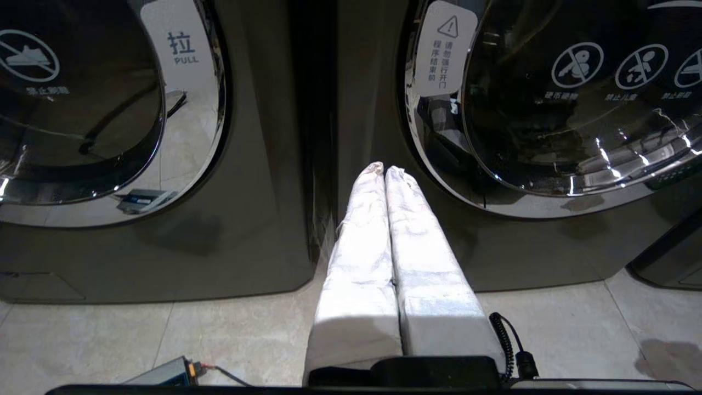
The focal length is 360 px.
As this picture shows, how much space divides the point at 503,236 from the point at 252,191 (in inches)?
16.95

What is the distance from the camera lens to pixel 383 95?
407 mm

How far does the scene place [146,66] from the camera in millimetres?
370

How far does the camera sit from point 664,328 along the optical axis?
772mm

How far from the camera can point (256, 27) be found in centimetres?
35.7

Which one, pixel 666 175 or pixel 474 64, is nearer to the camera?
pixel 474 64

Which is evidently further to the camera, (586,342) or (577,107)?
(586,342)

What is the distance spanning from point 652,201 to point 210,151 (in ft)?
2.272

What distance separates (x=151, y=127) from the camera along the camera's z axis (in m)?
0.429

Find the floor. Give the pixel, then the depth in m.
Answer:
(165,340), 0.719 m

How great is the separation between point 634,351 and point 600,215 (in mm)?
361

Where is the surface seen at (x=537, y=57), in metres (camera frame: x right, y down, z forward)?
(0.201, -0.155, 0.385)

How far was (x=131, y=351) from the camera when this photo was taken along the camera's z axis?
704 millimetres

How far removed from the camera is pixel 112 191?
0.479 m

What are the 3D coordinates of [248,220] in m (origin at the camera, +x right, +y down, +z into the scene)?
(-0.167, 0.032, 0.579)

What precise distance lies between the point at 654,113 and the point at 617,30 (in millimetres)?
153

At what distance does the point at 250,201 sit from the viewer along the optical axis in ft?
1.788

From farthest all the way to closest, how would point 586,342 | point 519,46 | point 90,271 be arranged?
point 586,342 → point 90,271 → point 519,46
